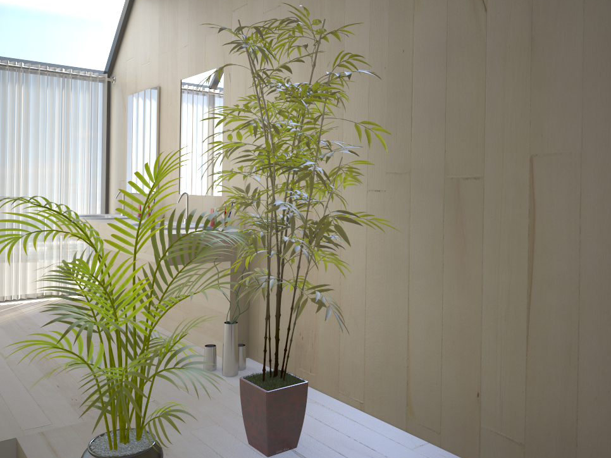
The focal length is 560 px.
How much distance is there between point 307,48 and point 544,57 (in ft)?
4.47

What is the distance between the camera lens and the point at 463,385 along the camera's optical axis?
2.23 meters

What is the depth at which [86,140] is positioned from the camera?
522 cm

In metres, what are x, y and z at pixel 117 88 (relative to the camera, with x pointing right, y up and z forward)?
(-1.79, 1.34, 5.23)

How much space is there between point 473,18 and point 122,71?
3875 millimetres

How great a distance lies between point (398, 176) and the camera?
96.7 inches

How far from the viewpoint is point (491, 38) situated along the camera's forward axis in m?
2.06

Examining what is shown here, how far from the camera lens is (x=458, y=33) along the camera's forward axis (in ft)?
7.13

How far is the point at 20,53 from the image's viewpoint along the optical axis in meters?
13.7

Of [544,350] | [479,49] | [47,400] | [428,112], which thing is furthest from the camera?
[47,400]

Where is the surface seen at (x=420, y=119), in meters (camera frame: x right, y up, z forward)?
(0.49, 0.46, 2.34)

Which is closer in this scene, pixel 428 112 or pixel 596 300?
pixel 596 300

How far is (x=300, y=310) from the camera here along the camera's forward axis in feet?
6.99

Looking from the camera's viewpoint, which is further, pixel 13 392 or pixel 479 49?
pixel 13 392

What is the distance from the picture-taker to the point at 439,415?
2.33 meters

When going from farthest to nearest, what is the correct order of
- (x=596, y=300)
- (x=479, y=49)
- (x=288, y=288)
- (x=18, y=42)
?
(x=18, y=42) > (x=288, y=288) > (x=479, y=49) > (x=596, y=300)

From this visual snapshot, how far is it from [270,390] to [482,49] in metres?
1.53

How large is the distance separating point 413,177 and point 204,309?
5.98 ft

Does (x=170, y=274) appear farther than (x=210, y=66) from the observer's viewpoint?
No

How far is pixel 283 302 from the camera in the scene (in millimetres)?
3176

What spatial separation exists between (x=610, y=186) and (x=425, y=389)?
1.12 m

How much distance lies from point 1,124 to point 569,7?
15.0ft

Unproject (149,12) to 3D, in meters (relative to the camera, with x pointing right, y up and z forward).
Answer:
(-1.31, 1.82, 4.60)
